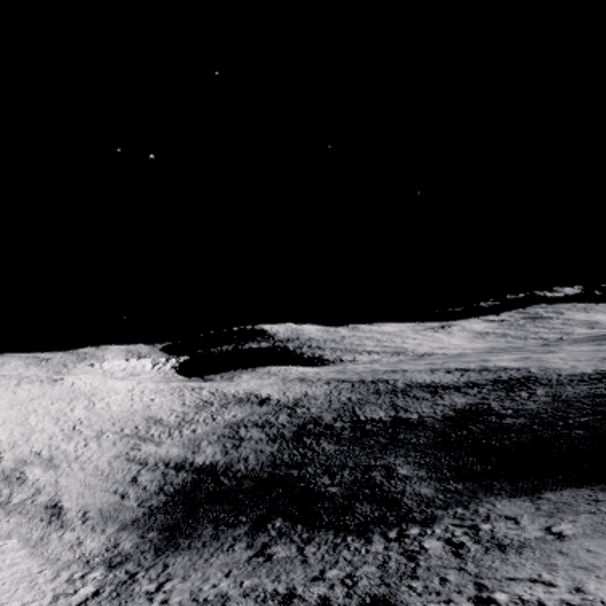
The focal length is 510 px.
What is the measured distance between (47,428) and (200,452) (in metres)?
22.7

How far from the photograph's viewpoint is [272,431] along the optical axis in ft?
225

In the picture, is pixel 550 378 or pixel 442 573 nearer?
pixel 442 573

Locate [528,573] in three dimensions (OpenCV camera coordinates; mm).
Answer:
(8542, 10318, 17929)

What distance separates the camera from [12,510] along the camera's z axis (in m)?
51.4

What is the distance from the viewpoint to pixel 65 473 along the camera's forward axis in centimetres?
5939

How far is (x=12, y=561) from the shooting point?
40260 millimetres

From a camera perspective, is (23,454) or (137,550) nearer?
(137,550)

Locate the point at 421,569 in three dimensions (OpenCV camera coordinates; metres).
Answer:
(5.40, 12.13, 21.88)

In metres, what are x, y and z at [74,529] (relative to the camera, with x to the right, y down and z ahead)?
(-20.15, 20.69, 47.63)

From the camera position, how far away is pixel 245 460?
5915 cm

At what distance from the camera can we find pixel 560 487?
29296 mm

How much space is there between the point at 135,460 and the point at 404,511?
131ft

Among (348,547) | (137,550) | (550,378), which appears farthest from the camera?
(550,378)

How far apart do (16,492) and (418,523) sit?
144 feet

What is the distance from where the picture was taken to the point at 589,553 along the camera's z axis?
18.1m

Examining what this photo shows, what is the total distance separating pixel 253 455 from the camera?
198ft

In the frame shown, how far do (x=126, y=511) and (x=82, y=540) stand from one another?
228 inches

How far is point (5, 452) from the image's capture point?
63792 mm

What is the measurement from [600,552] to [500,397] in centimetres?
4576

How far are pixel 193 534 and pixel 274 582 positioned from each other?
17.3 m

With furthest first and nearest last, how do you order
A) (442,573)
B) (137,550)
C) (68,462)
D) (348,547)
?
1. (68,462)
2. (137,550)
3. (348,547)
4. (442,573)

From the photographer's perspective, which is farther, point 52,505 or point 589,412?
point 52,505
